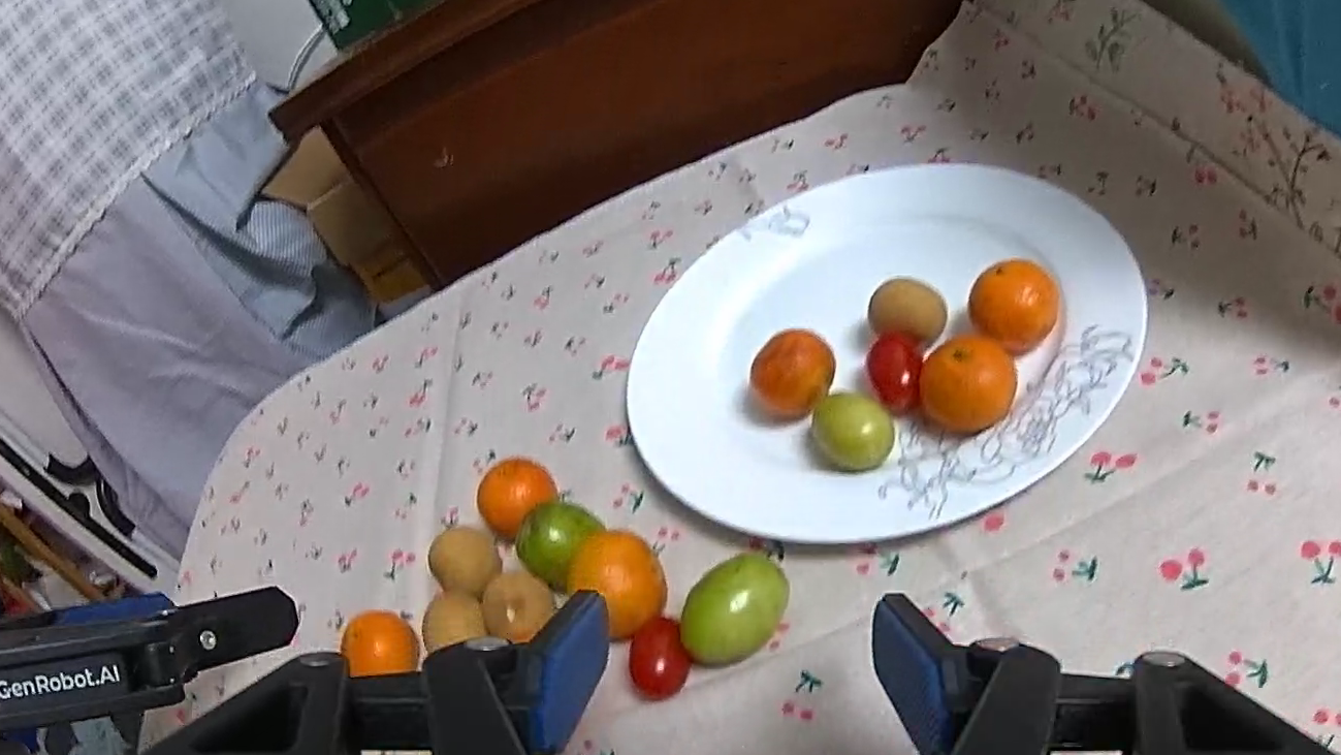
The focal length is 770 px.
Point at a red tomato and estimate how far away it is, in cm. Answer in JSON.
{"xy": [657, 659], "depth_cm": 22.0}
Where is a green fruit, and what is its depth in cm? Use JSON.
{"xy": [732, 611], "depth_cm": 21.5}
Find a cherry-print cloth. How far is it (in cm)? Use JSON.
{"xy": [1322, 496], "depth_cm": 17.9}
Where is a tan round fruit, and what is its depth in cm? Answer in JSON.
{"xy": [519, 602], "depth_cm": 24.8}
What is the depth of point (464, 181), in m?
0.483
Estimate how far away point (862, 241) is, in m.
0.338
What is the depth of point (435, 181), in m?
0.480
